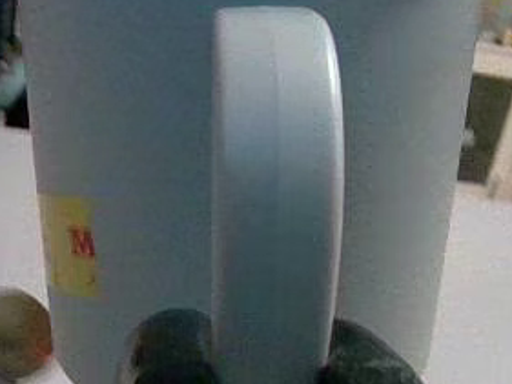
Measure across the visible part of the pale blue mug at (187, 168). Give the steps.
Physical span ~ 7.4 cm
Endpoints: (37, 168), (456, 168)
Apparent span = 456 - 37 = 419 px
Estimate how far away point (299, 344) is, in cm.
8.2
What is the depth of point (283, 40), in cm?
8.5
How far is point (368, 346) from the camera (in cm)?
9.0
